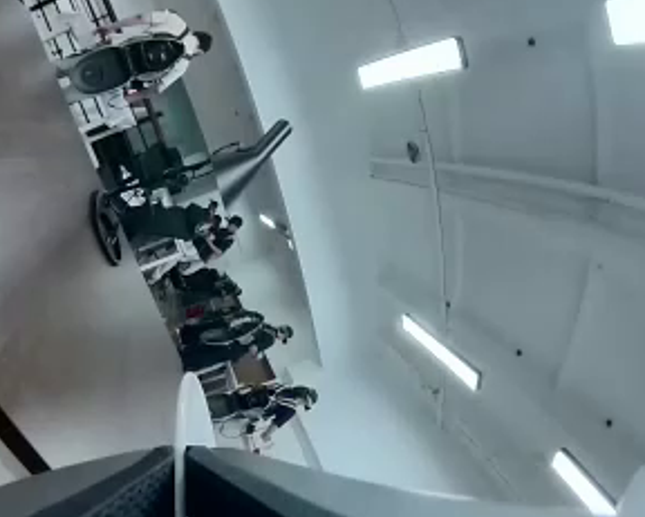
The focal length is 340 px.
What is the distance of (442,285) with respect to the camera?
3961mm

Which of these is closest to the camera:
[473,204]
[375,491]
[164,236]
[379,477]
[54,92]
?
[375,491]

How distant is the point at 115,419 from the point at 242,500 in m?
0.43

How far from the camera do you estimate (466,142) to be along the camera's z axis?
325.7 cm

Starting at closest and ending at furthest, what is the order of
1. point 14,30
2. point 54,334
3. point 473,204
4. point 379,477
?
point 54,334, point 14,30, point 473,204, point 379,477

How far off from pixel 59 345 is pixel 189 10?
17.401 ft

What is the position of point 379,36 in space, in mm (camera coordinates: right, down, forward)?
(677, -2084, 3178)

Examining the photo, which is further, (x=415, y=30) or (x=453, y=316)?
(x=453, y=316)

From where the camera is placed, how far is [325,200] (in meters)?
4.59

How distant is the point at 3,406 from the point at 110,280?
470 mm

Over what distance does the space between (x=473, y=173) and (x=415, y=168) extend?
74.7 cm

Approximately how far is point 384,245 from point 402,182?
3.535 feet

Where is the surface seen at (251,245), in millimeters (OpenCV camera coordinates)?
(-1052, -214, 5196)

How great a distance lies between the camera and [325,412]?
15.952 ft

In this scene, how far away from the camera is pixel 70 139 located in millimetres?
636

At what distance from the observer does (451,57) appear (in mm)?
2242

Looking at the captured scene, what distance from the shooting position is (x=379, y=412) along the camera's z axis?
486.2 centimetres

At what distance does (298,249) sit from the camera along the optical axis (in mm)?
4663

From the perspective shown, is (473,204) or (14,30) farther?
(473,204)

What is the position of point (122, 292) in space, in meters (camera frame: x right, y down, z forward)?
(-0.430, 0.072, 0.650)

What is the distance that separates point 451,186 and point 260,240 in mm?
2773

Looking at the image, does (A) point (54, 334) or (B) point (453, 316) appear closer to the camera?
(A) point (54, 334)

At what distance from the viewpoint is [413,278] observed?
183.72 inches
